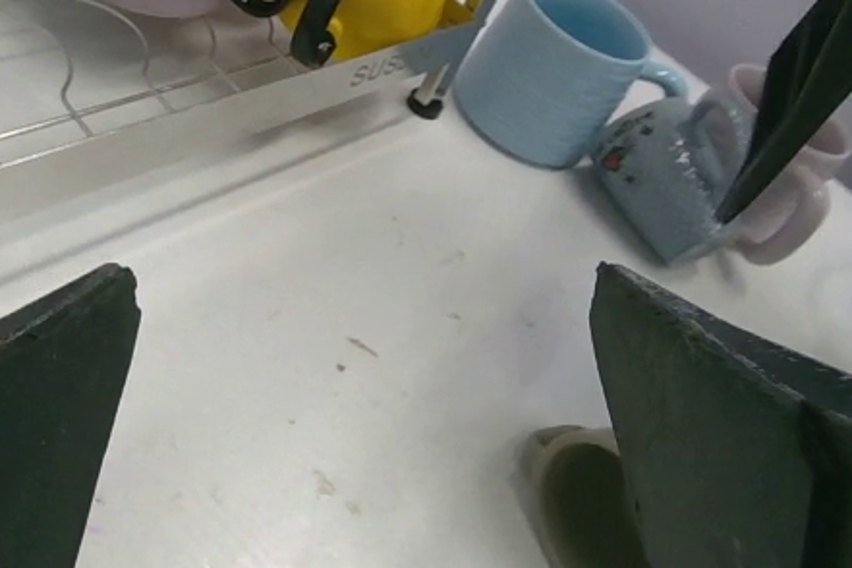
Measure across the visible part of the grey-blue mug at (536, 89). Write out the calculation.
True size ≈ 12.8 cm
Edges: (481, 132), (632, 16)
Size in pixels = √((632 − 481)² + (132 − 16)²) = 190 px
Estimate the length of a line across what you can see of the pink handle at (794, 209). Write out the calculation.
True size ≈ 6.4 cm
Edges: (755, 263), (818, 178)
Size in pixels = √((818 − 755)² + (263 − 178)²) = 106 px
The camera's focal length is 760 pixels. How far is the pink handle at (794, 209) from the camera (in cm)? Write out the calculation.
Distance from the camera = focal length × true size / size in pixels = 760 × 6.4 / 106 = 45.9 cm
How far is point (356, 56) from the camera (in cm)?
38.7
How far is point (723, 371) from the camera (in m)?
0.095
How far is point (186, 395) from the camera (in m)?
0.288
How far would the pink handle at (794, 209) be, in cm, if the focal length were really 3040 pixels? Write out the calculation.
Distance from the camera = focal length × true size / size in pixels = 3040 × 6.4 / 106 = 183.5 cm
